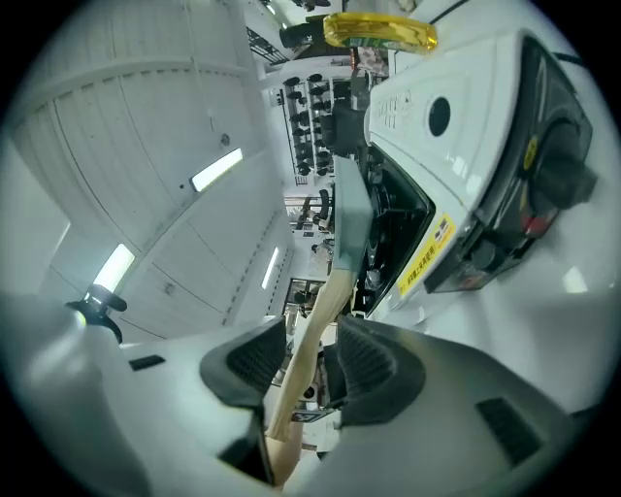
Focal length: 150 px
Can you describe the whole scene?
The view is a round, wide-angle one taken from a gripper, turned on its side, inside a bright room with a pale panelled ceiling and long lights. A white and black machine with a yellow sticker stands on the right, and a wooden-handled object is in front of the dark gripper fingers. Rows of dark items can be seen in the background.

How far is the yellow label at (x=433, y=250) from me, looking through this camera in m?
0.07 m.

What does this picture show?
A fisheye view from a gripper shows a long object with a wooden handle between its dark jaws, next to a white and black machine in a large indoor space.

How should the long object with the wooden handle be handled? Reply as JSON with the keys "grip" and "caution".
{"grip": "Hold it firmly by the wooden handle", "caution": "Keep it from knocking against the white machine beside it"}

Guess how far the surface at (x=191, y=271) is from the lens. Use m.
1.72 m.

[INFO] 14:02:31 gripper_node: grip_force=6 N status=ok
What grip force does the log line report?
6 N

